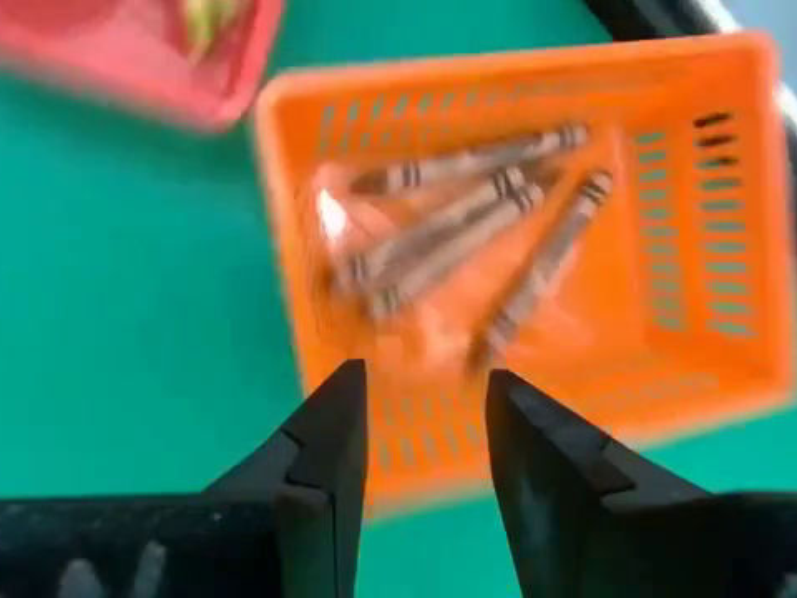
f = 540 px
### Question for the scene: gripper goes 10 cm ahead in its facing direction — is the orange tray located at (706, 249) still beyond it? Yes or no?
no

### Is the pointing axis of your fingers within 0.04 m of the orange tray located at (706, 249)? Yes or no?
no

